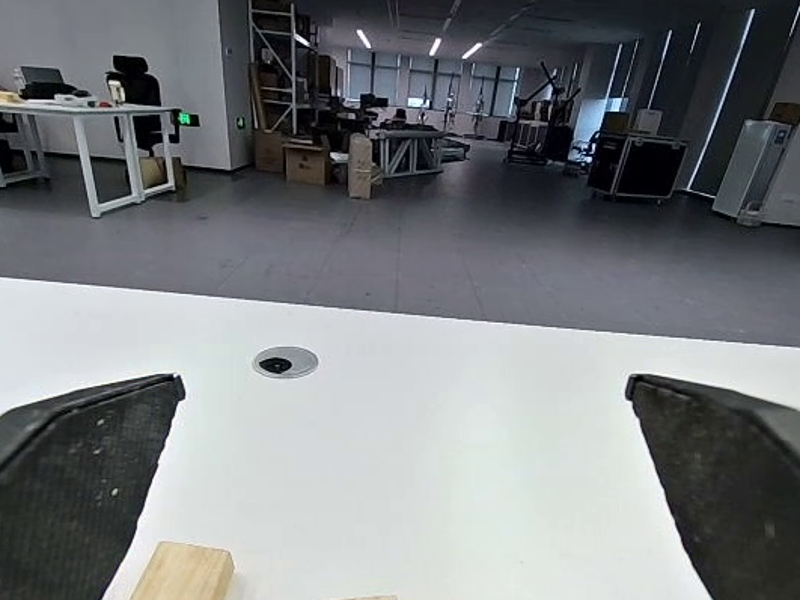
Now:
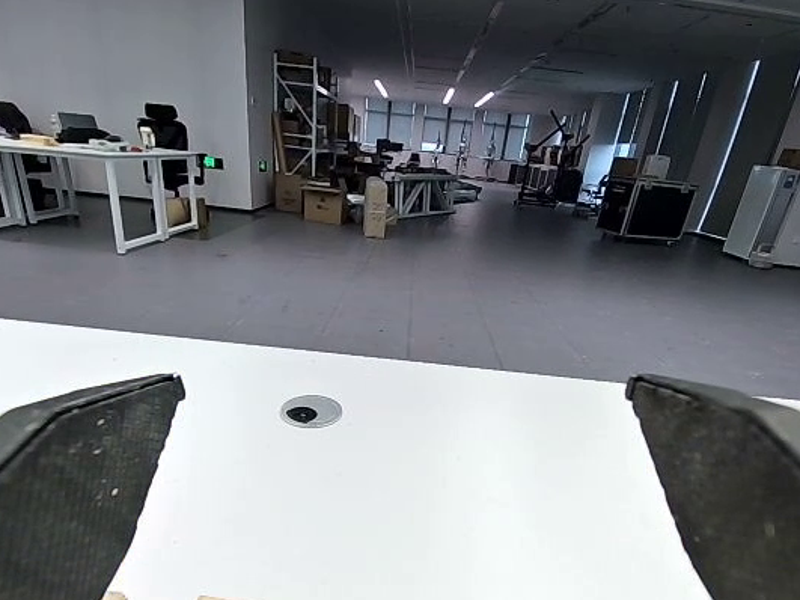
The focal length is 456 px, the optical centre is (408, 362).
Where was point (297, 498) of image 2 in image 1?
[269, 446]
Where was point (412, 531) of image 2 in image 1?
[387, 476]
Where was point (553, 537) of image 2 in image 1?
[531, 479]
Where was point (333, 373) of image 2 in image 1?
[309, 324]
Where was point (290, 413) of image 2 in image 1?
[263, 364]
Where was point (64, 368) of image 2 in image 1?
[23, 322]
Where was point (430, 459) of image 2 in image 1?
[408, 406]
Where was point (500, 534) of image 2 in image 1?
[478, 477]
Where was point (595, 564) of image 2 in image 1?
[573, 504]
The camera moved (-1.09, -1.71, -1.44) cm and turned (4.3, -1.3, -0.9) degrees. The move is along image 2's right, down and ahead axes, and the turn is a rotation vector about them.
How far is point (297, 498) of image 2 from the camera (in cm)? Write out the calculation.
Match in image 1: (269, 446)
Lens distortion: small
Corrected for the turn = (269, 446) rotated by (-4.3, 1.3, 0.9) degrees = (276, 479)
Parallax in x = 276 - 297 = -21 px
Pixels from centre = 276 - 408 = -132 px
Depth = (focal length * move right - pixels from centre * move ahead) / parallax = (456 * (-1.09) - (-132) * (-1.44)) / (-21) = (-497.04 - 190.08) / (-21) = -687.12 / (-21) = 32.7 cm
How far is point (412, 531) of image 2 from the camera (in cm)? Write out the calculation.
Match in image 1: (387, 476)
Lens distortion: small
Corrected for the turn = (387, 476) rotated by (-4.3, 1.3, 0.9) degrees = (395, 513)
Parallax in y = 513 - 531 = -18 px
Pixels from centre = 513 - 362 = 151 px
Depth = (focal length * move down - pixels from centre * move ahead) / parallax = (456 * (-1.71) - 151 * (-1.44)) / (-18) = (-779.76 - (-217.44)) / (-18) = -562.32 / (-18) = 31.2 cm
